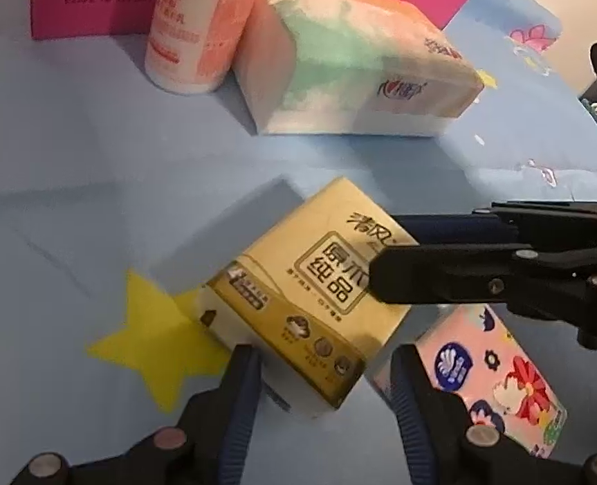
**Question:** Is the spot at pixel (459, 175) farther from the camera than the large pastel tissue pack at (363, 72), or is it the other way around? It may not be in the frame, in which case answer 'N/A'.
**Answer:** the spot at pixel (459, 175)

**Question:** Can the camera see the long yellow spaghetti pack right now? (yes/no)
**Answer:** no

**Question:** Less than 800 millimetres between the lens and the spot at pixel (588, 123)? (yes/no)
**Answer:** yes

**Question:** Locate the yellow pocket tissue pack with one point. It may not be in the frame, in which case answer 'N/A'.
**Answer:** (301, 301)

**Question:** Find out if the pink floral tissue pack is farther than 330 millimetres from the camera
(yes/no)
It may not be in the frame, in which case answer 'N/A'.
**Answer:** no

